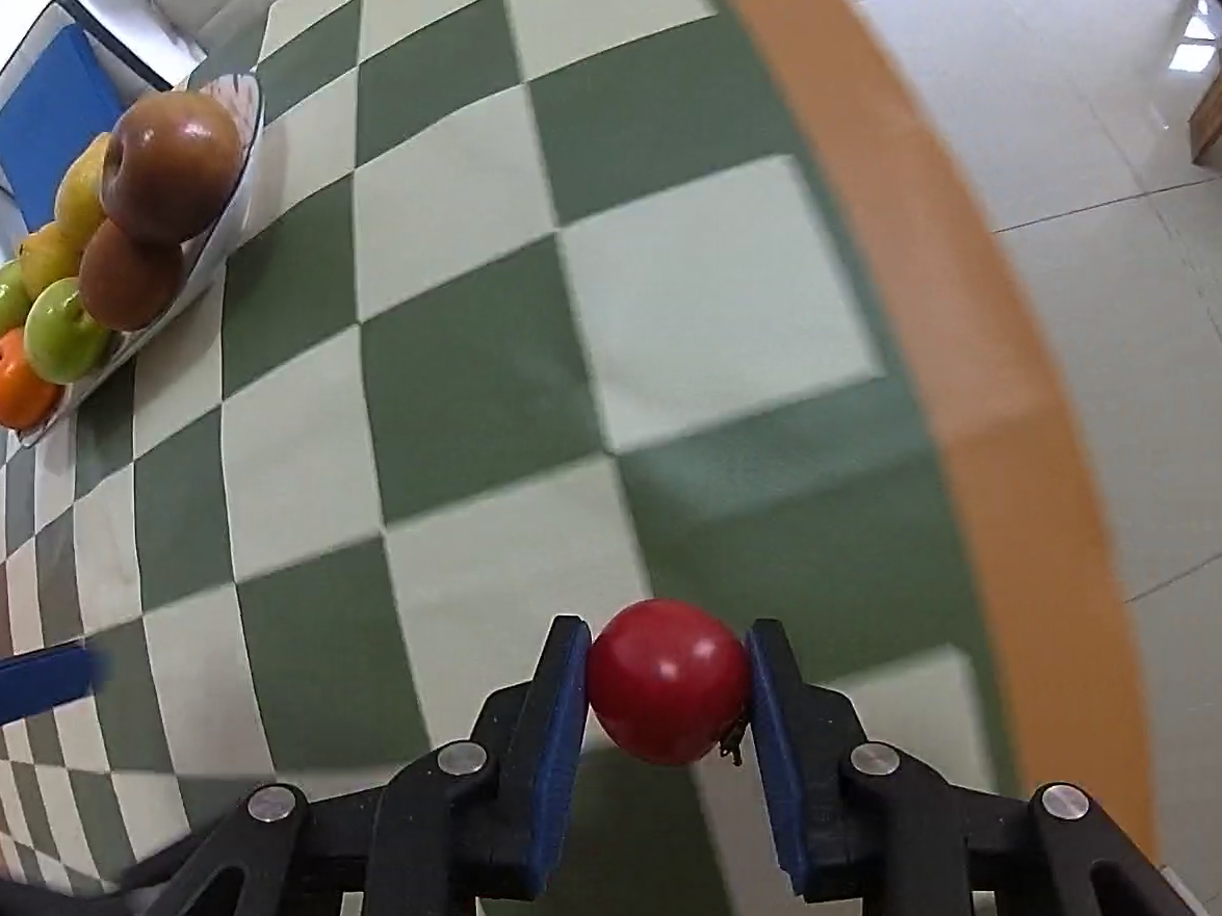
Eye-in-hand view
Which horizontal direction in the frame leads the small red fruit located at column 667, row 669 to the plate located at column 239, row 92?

left

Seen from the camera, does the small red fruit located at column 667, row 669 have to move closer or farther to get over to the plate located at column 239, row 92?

farther

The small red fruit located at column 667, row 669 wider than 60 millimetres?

no

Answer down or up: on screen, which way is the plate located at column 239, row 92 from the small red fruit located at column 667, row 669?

up

